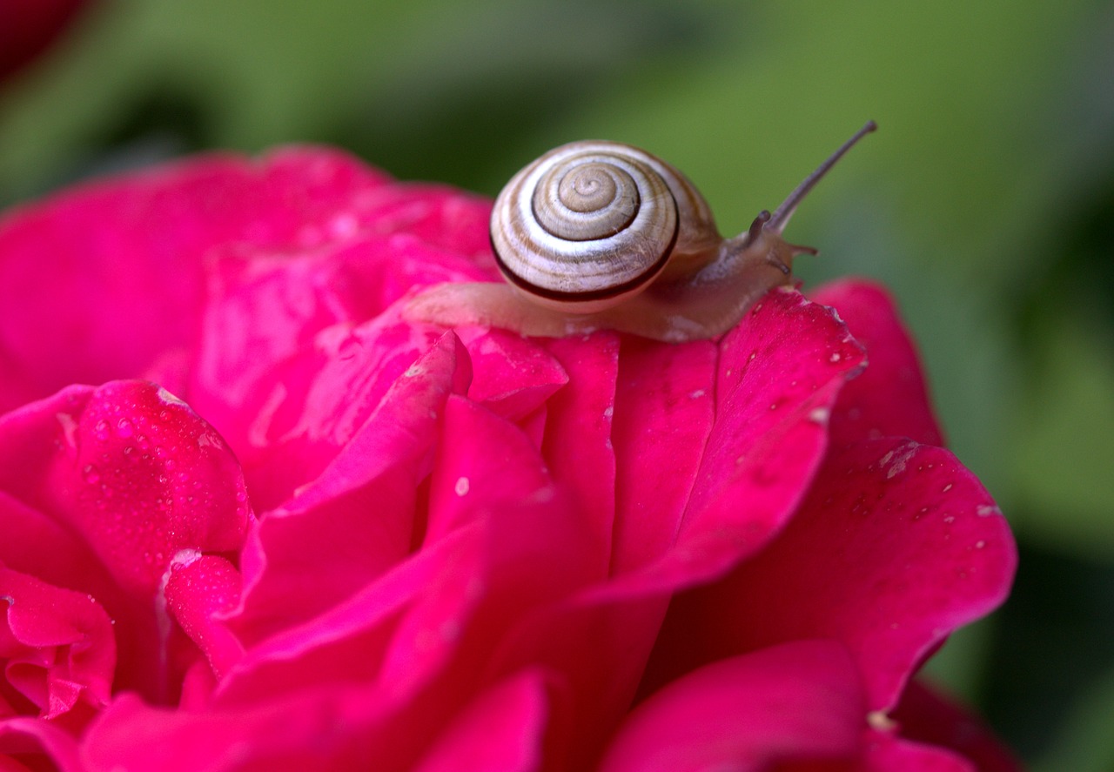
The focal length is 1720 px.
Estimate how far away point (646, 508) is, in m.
0.14
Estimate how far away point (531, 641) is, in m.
0.13
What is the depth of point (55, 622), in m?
0.14
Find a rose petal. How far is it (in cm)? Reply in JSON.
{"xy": [862, 568], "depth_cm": 14.2}
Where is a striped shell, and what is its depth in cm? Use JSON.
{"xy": [593, 223], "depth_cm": 16.3}
